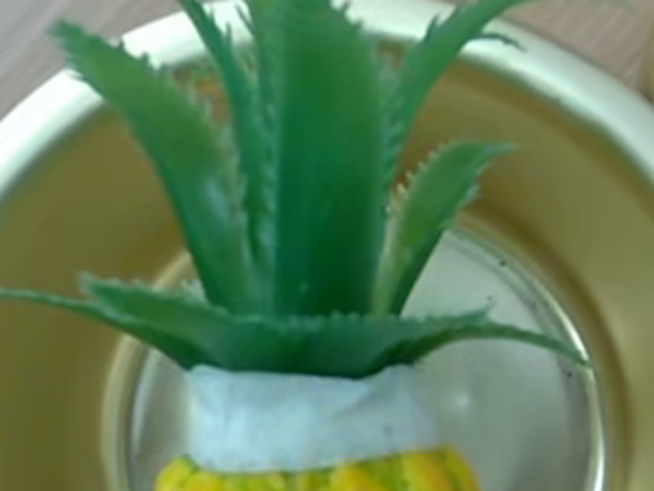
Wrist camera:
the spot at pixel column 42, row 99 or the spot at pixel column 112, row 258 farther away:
The spot at pixel column 112, row 258.
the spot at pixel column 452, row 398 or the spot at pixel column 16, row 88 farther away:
The spot at pixel column 16, row 88.
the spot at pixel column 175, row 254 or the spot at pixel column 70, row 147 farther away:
The spot at pixel column 175, row 254.
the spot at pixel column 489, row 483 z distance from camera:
20.0 centimeters.
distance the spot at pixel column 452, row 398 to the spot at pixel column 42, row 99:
11.2 centimeters.
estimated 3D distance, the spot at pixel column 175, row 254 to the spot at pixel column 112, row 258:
1.8 centimeters.
